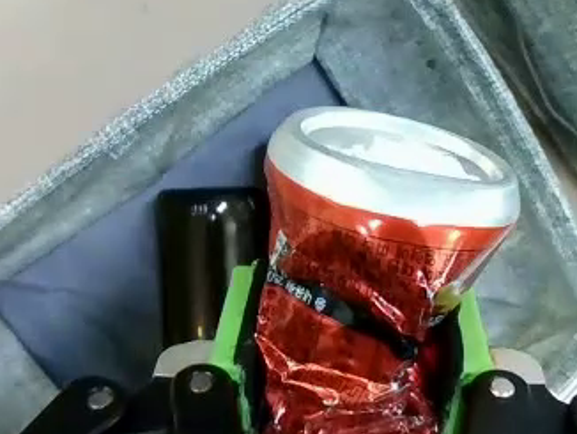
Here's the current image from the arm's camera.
Which lies at a shorter distance from the camera: point (222,257) or the dented red can at (361,321)? dented red can at (361,321)
distance the dented red can at (361,321) and point (351,250)
I need it in centimetres. Leave out the unit. 1.6
camera-to-point (100,348) minus camera-to-point (351,250), in centimetres? Leave out the unit. 20.3
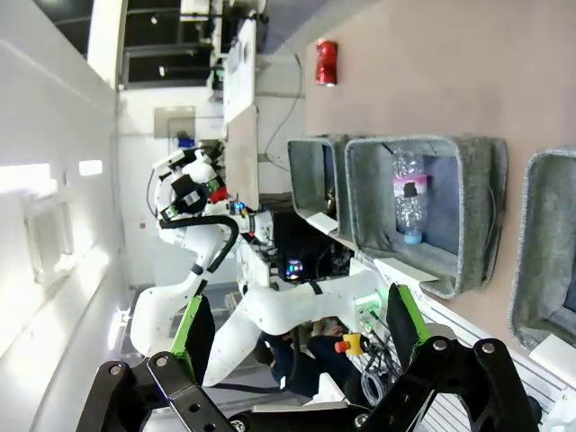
Which lies at a shorter distance from the camera: point (491,160) or the red can at (327,61)? point (491,160)
distance point (351,230) and the red can at (327,61)
I need it in centimetres. Leave out the unit. 45.0
camera-to-point (351,230) minus camera-to-point (551,315), in centimetres? Leave out the unit. 40.7
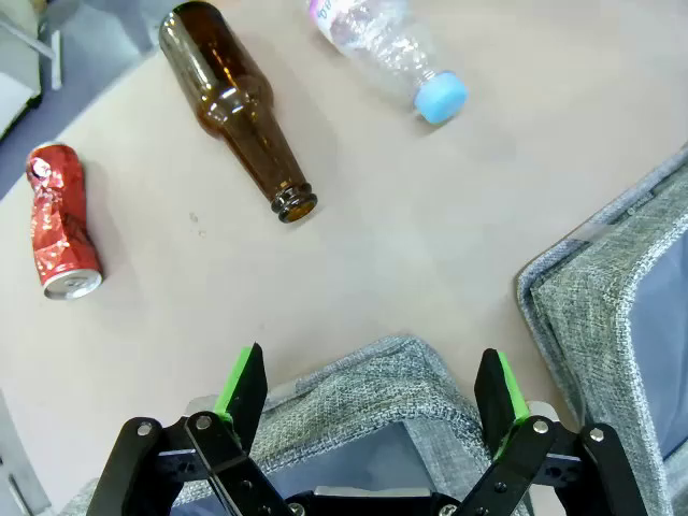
Which lies at a shorter distance from the camera: point (420,80) or point (122,143)? point (420,80)
distance point (420,80) and the crushed red metal can at (62,237)
I need it in centimetres. Leave out the unit. 26.8
camera-to-point (52,429) minus camera-to-point (42,256), in centimetres? Leave out the unit. 4.6
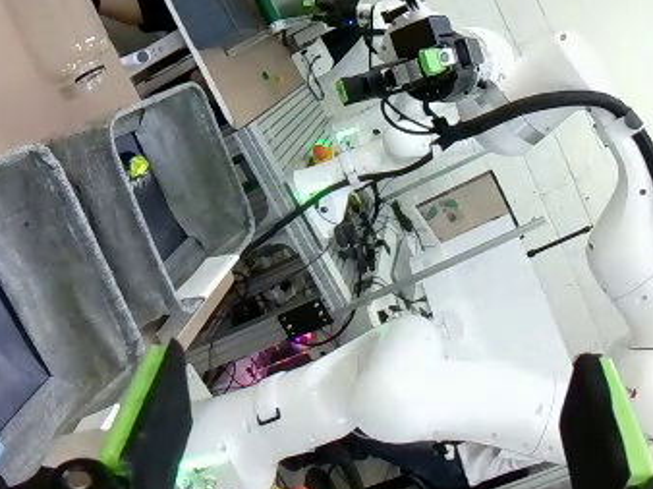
Which lies at a shorter distance from the camera: the basket at (188,174) or point (536,200)? basket at (188,174)
distance point (217,159) and the basket at (188,174)
I need it in centimetres. Leave out the unit. 4.6
camera-to-point (217,159) minus camera-to-point (642,157), in centimetres? Leave out the unit. 16.3
